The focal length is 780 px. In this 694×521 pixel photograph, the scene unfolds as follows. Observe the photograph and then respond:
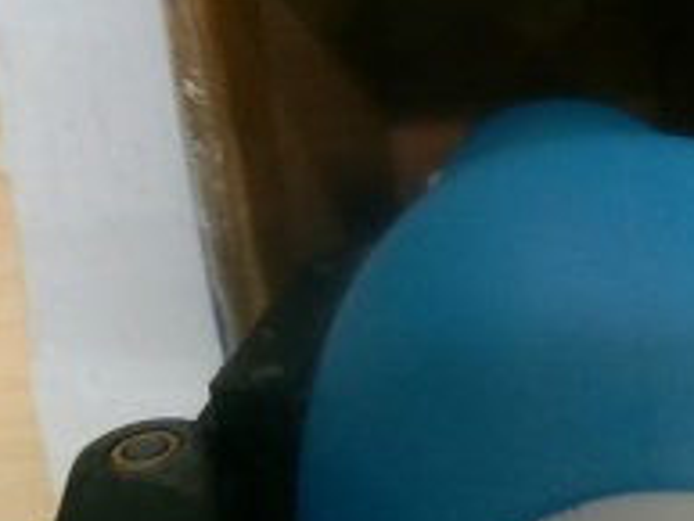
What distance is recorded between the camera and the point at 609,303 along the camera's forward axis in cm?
6.3

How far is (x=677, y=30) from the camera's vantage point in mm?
217

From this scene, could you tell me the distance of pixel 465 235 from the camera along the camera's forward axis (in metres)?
0.072

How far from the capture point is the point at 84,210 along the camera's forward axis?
30.7cm

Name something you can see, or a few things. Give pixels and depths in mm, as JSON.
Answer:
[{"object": "bottle", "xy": [620, 397], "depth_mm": 59}, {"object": "open box", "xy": [260, 91], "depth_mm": 123}]

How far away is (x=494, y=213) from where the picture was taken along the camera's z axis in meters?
0.072

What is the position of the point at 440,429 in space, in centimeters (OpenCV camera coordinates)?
(0.8, 1.4, 6.4)

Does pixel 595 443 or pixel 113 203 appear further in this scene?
pixel 113 203

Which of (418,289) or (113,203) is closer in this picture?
(418,289)

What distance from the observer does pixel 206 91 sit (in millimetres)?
105

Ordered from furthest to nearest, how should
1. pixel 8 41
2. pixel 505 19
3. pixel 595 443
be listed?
pixel 8 41
pixel 505 19
pixel 595 443

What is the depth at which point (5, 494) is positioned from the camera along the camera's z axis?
1.130 ft

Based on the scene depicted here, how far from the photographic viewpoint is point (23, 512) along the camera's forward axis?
0.344 meters

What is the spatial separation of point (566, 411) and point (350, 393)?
0.067ft

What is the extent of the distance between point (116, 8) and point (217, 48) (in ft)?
0.658

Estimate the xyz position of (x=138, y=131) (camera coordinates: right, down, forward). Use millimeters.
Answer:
(-71, -46, 295)

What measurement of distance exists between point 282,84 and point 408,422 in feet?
0.276
